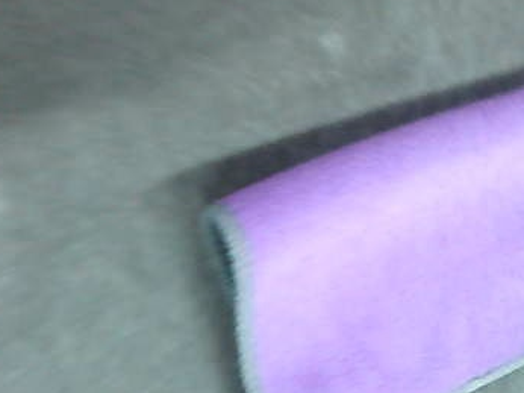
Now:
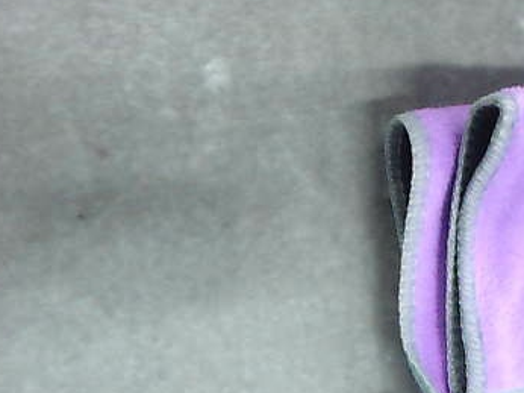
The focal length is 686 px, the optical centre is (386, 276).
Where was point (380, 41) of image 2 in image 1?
[170, 109]
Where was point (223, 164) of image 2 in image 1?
[24, 293]
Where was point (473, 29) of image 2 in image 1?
[271, 64]
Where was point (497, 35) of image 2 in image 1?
[299, 64]
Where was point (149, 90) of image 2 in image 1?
out of view
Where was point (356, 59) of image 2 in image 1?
[146, 137]
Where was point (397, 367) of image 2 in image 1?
out of view
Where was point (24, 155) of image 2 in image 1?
out of view
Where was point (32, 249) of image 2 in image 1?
out of view
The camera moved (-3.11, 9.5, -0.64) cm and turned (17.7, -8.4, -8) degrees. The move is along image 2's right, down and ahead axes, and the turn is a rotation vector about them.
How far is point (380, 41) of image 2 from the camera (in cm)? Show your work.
In image 1: (170, 109)
Lens distortion: small
Corrected for the turn = (170, 109) rotated by (-17.7, 8.4, 8) degrees = (291, 306)
Parallax in y = 306 - 41 = 265 px
Pixels from centre = 306 - 276 = 30 px
Depth = (focal length * move down - pixels from centre * move ahead) / parallax = (686 * 9.5 - 30 * (-0.64)) / 265 = (6517 - (-19.2)) / 265 = 6536.2 / 265 = 24.7 cm
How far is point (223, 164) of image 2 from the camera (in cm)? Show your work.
In image 1: (24, 293)
Lens distortion: small
Corrected for the turn = (24, 293) rotated by (-17.7, 8.4, 8) degrees = (118, 461)
Parallax in y = 461 - 164 = 297 px
Pixels from centre = 461 - 276 = 185 px
Depth = (focal length * move down - pixels from centre * move ahead) / parallax = (686 * 9.5 - 185 * (-0.64)) / 297 = (6517 - (-118.4)) / 297 = 6635.4 / 297 = 22.3 cm
